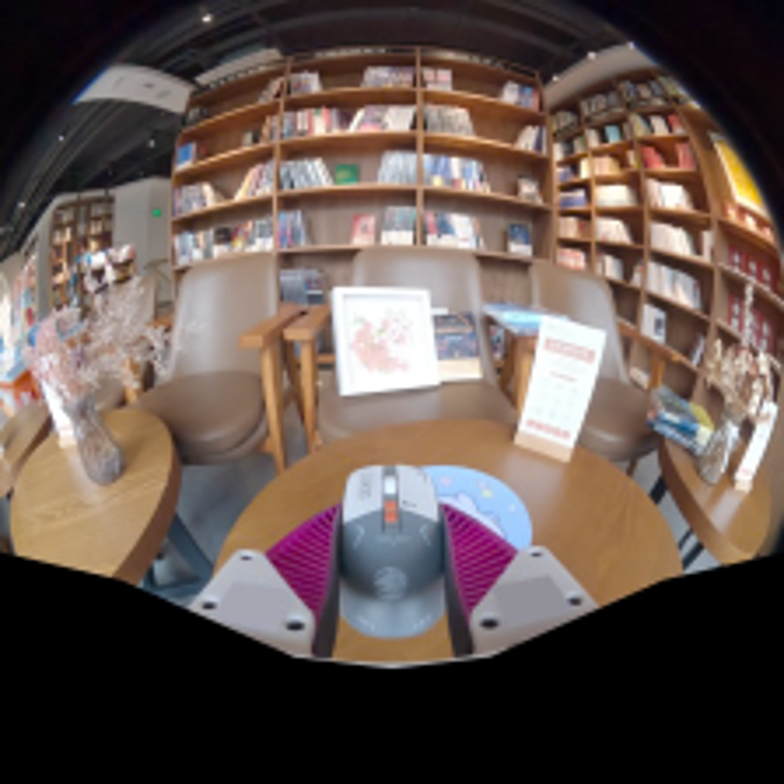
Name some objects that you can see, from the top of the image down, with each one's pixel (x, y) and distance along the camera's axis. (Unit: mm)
book: [344, 173]; 1585 mm
book: [362, 232]; 1796 mm
book: [519, 236]; 1715 mm
brown leather chair: [449, 274]; 968 mm
book: [523, 320]; 712 mm
white framed picture: [383, 334]; 837 mm
book: [456, 344]; 927 mm
brown leather chair: [222, 400]; 780 mm
brown leather chair: [614, 428]; 676 mm
blue round mouse pad: [477, 495]; 376 mm
round wooden side table: [586, 512]; 330 mm

